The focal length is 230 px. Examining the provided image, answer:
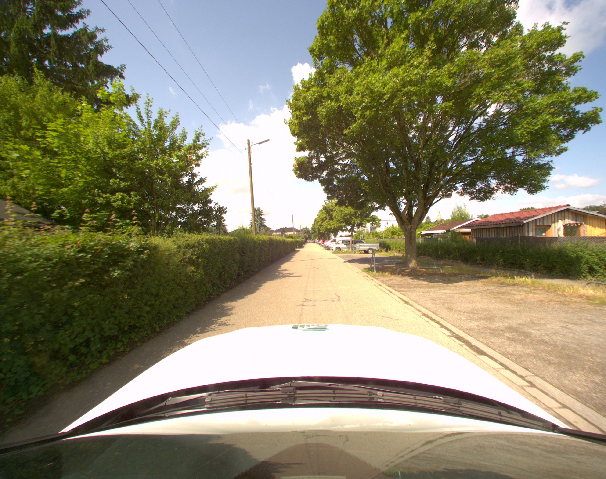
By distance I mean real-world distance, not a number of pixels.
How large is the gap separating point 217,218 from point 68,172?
444 cm

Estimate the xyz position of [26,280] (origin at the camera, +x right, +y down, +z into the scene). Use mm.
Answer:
(-2726, 404, 2197)

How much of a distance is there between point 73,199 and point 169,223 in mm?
2596

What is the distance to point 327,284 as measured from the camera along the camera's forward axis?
7.66 meters

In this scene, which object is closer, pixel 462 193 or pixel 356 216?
pixel 462 193

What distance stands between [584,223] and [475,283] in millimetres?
11512

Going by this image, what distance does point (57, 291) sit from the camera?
2.43 meters

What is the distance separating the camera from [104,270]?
3.14m

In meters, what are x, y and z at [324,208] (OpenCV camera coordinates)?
(2.90, -4.95, 38.55)

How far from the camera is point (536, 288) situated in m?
6.29

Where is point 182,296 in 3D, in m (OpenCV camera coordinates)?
(-2.57, 1.18, 4.65)

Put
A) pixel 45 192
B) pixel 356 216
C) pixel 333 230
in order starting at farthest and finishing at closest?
1. pixel 333 230
2. pixel 356 216
3. pixel 45 192

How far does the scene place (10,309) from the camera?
6.78 ft

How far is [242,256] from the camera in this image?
883 cm

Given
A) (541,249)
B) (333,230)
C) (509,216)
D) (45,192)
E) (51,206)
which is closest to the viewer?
(45,192)

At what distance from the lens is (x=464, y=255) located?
13554mm

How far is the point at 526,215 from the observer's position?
521 inches

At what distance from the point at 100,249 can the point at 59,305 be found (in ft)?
2.61

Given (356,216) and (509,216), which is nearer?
(509,216)

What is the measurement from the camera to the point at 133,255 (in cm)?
345

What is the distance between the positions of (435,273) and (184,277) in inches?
353

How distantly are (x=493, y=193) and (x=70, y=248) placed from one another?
13.7 metres
